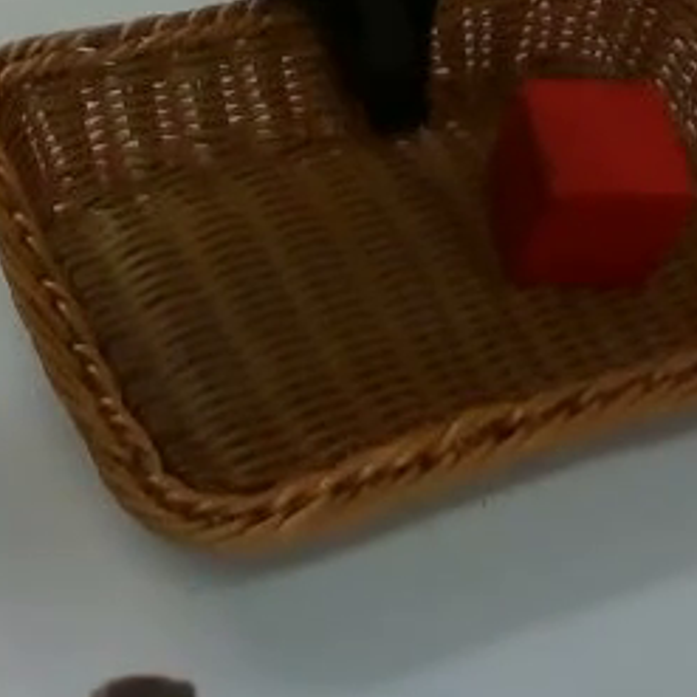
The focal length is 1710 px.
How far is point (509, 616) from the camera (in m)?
0.534
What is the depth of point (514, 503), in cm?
55.9
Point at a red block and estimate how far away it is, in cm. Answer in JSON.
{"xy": [591, 190], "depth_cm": 54.9}
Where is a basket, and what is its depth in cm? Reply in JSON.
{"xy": [286, 340], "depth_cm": 56.7}
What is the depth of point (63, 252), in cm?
57.9
